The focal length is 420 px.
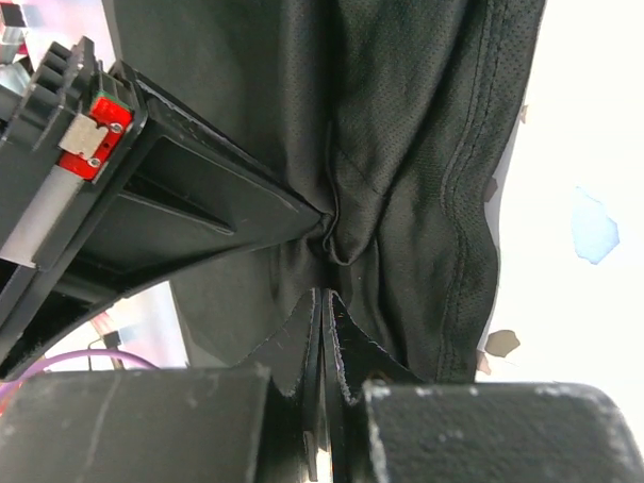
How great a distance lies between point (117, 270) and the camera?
0.470 ft

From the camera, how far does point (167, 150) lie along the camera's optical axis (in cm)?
12.3

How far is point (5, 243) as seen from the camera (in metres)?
0.102

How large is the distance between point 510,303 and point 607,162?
4.9cm

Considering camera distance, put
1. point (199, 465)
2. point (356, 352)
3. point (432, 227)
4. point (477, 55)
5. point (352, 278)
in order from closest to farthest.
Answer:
1. point (199, 465)
2. point (356, 352)
3. point (477, 55)
4. point (432, 227)
5. point (352, 278)

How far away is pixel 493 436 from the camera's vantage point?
0.100 feet

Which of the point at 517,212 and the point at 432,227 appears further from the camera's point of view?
the point at 432,227

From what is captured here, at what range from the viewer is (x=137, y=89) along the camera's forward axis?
0.388 feet

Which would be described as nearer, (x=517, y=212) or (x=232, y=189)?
(x=517, y=212)

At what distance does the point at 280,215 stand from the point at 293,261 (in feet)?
0.091

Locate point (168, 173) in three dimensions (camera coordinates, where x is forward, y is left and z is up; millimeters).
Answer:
(130, 47, 21)

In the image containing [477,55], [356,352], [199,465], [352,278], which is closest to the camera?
[199,465]

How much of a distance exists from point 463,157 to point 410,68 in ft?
0.102

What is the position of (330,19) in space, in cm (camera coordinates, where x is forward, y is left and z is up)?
(13.8, -0.3, 7.3)

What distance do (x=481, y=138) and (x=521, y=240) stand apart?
31mm

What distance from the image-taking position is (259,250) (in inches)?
8.33

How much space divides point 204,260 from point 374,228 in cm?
6.4

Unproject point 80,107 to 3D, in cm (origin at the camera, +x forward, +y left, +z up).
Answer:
(9.5, 5.5, 3.0)

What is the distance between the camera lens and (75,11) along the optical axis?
16.26 inches

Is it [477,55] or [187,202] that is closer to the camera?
[477,55]

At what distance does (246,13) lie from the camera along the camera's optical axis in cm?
17.0

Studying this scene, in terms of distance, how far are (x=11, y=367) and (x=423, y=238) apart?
0.459 feet

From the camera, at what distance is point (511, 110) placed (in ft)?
0.358
